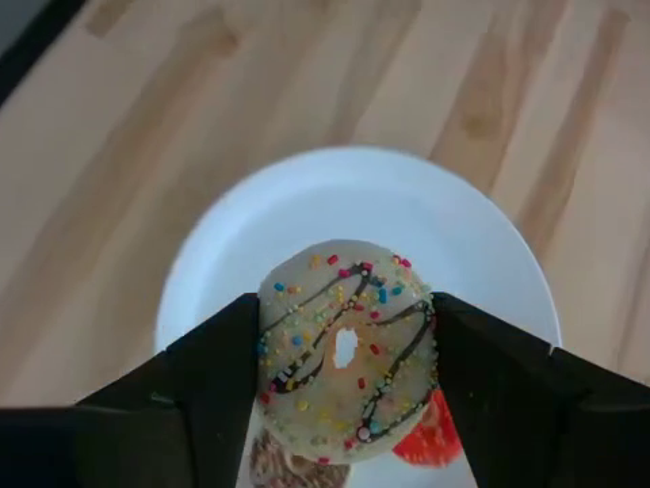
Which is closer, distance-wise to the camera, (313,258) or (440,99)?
(313,258)

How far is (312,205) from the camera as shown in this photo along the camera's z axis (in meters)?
0.24

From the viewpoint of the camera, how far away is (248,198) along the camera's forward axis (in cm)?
22.9

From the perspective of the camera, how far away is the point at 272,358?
0.304 ft

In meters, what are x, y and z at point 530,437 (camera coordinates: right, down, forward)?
(0.031, 0.029, 0.068)

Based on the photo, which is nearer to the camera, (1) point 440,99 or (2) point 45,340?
(2) point 45,340

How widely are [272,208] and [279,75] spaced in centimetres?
9.1

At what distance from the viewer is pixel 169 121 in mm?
255

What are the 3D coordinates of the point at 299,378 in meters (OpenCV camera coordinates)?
(-0.005, 0.028, 0.091)

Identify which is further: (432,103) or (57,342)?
(432,103)

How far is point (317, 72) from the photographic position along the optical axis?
0.897 ft

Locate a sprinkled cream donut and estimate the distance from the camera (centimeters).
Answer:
[347, 344], 9.4 centimeters

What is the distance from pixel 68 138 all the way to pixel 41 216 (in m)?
0.05

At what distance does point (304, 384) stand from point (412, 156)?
0.18 m

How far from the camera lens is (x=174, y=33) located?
0.888 ft

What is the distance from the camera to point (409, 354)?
9.6 centimetres

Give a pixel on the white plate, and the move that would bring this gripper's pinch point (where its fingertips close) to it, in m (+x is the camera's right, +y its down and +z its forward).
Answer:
[286, 216], offset (-0.029, -0.033, 0.130)

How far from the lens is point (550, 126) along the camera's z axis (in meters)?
0.28

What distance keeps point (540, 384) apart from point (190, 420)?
5.0 centimetres
